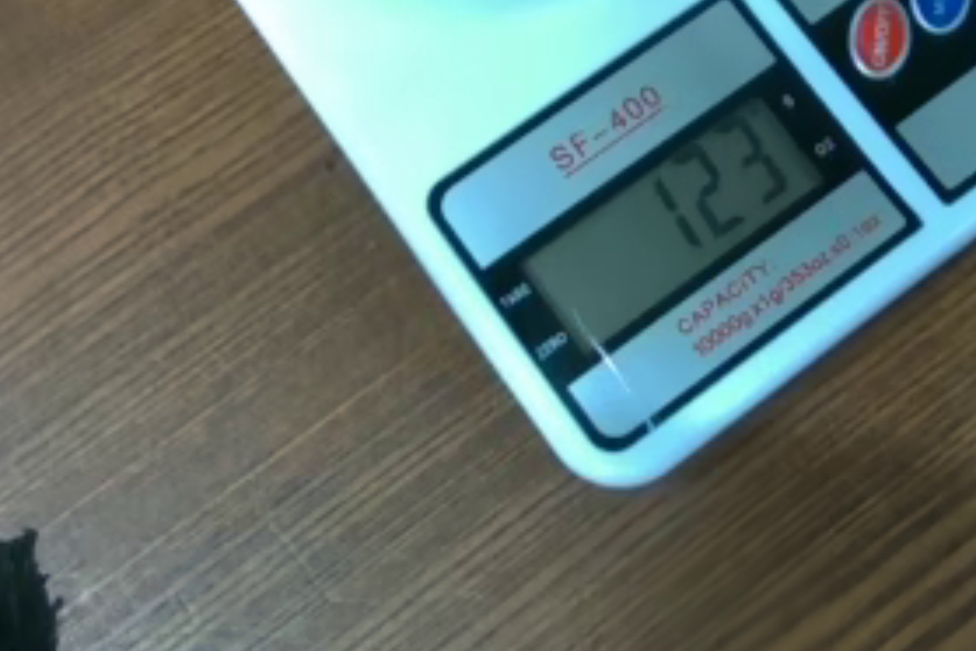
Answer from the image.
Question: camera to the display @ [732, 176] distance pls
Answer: about 19.8 cm

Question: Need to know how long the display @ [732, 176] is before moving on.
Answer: about 5.1 cm

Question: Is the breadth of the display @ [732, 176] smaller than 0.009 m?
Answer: no

